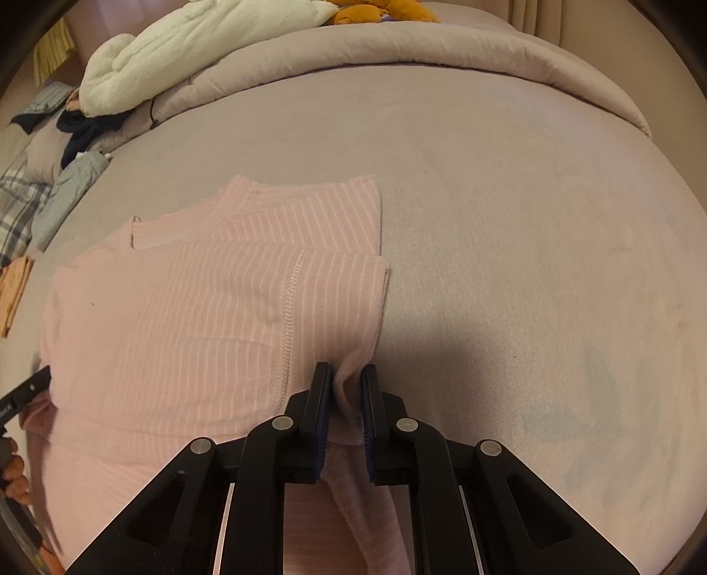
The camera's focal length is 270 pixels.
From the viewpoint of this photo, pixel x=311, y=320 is 12.1 cm away.
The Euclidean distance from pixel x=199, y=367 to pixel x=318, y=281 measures 7.5 cm.
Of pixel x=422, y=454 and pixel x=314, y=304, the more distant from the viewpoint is pixel x=314, y=304.
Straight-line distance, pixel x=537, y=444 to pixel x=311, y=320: 12.1 cm.
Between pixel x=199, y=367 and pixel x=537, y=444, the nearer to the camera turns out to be pixel x=537, y=444.
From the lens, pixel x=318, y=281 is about 12.8 cm away.
